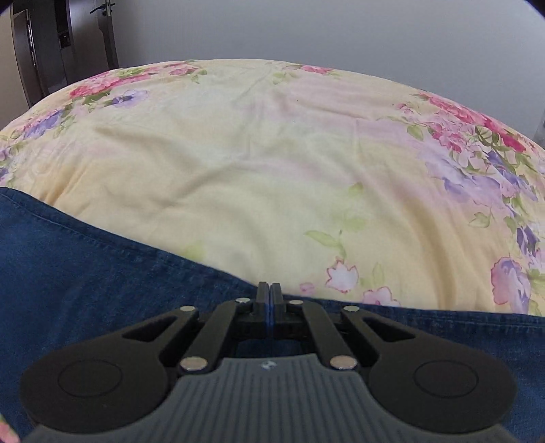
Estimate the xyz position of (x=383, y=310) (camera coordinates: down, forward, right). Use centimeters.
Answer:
(5.3, 14.5, 7.3)

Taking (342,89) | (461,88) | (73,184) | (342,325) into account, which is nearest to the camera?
(342,325)

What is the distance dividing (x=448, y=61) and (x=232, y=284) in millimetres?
1704

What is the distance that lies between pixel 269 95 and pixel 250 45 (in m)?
1.414

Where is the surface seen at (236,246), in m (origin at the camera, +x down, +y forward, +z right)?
(0.013, 0.179, -0.023)

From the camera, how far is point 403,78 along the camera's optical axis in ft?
3.871

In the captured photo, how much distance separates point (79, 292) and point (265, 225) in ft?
0.487

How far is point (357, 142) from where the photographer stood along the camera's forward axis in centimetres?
26.3

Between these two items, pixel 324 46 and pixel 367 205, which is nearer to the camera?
pixel 367 205

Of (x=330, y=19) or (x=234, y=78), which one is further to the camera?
(x=330, y=19)

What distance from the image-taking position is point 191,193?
210 mm

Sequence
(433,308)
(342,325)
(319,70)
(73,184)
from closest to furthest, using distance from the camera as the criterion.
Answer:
(342,325) → (433,308) → (73,184) → (319,70)

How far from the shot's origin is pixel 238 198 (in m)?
0.207

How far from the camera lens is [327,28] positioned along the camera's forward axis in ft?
3.680

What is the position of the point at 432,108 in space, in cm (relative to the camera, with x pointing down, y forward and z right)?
(-22.0, 35.8, 29.9)

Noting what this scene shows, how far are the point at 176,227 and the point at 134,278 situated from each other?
0.176ft

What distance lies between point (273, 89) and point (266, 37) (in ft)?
4.402

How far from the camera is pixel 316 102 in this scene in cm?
32.9

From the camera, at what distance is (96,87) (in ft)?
1.494

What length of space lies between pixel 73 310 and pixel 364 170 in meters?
0.274

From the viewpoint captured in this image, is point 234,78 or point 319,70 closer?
point 234,78

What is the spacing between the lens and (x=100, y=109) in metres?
0.332

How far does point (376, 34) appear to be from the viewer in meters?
1.051
